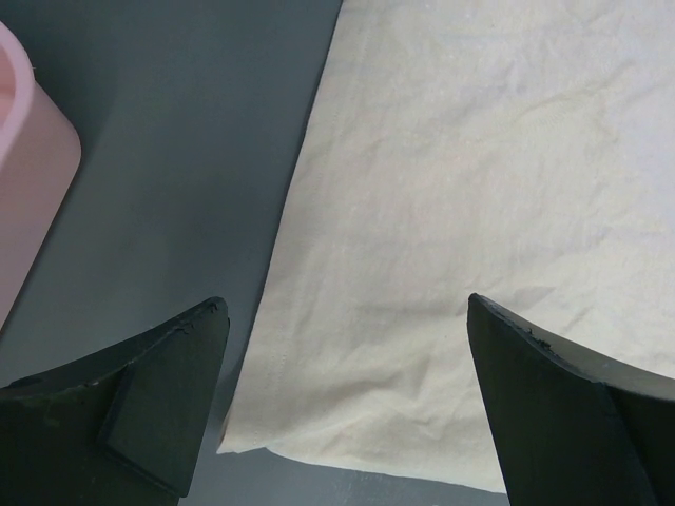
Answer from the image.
Operator: Would the spot at (228, 63) be more than 120 mm from the camera in this shot?
Robot: yes
Operator: At what distance from the camera does the spot at (510, 366) appear? Reply in plain English.
Robot: The camera is 108 mm from the spot at (510, 366).
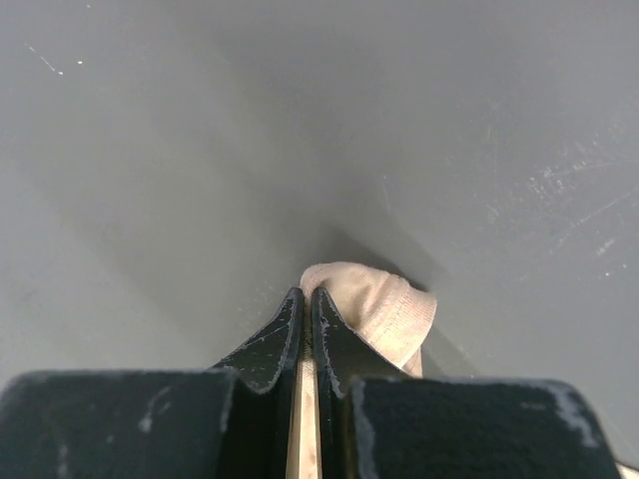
Operator: Would the spot at (392, 327) be more than 300 mm from the camera in this shot?
Robot: no
Operator: At what distance from the camera does the spot at (215, 318) appear? Reply in plain English.
Robot: The camera is 204 mm from the spot at (215, 318).
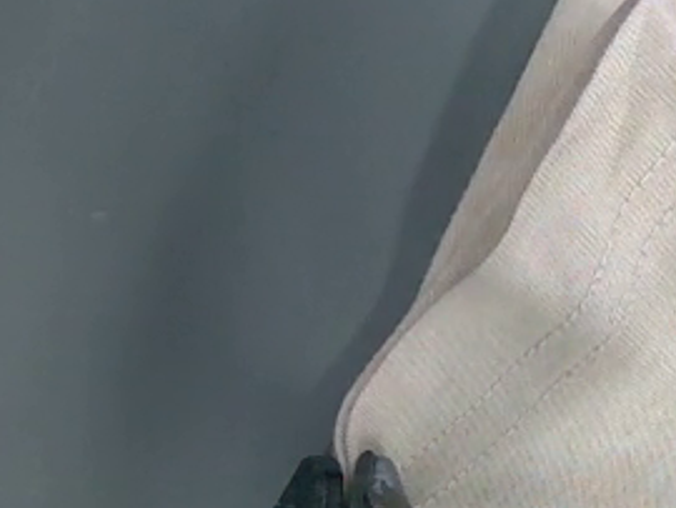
Operator: Would the spot at (449, 1) be more than 230 mm from the camera in this shot?
Robot: no
Operator: At what distance from the camera does the spot at (281, 434) appear? Reply in plain English.
Robot: The camera is 150 mm from the spot at (281, 434).
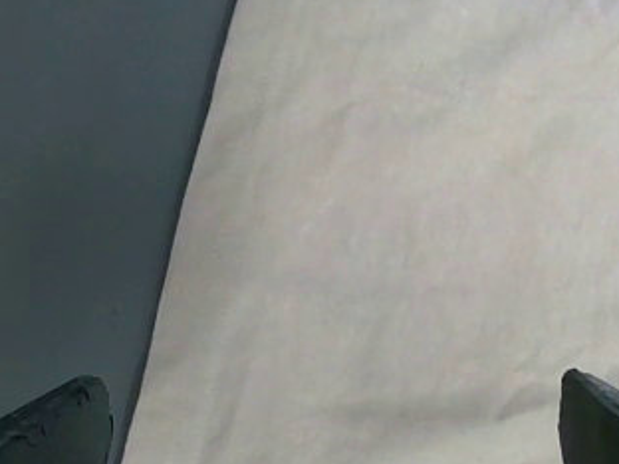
Operator: Would the spot at (443, 78) be more than 120 mm from the camera in this shot?
Robot: yes
Operator: At what distance from the camera does the spot at (157, 147) appear? Reply in plain English.
Robot: The camera is 252 mm from the spot at (157, 147).
